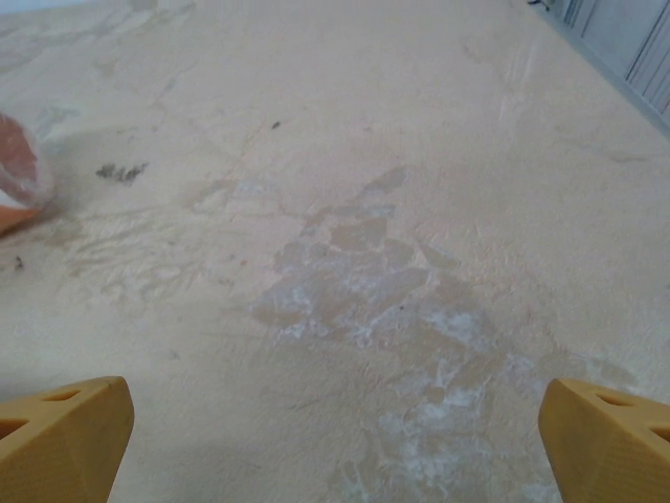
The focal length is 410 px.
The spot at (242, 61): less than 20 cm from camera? nope
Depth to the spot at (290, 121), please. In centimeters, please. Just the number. 26.8
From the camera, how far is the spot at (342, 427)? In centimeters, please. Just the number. 15.5
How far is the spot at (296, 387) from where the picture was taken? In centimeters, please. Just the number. 16.6
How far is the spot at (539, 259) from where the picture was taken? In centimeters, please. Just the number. 19.1
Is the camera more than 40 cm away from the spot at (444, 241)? nope
